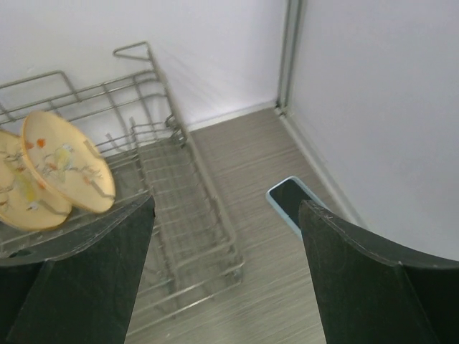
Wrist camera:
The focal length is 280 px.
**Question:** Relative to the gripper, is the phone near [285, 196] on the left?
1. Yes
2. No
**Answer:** 2

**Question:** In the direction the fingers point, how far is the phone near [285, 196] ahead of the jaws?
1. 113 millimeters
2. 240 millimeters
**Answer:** 2

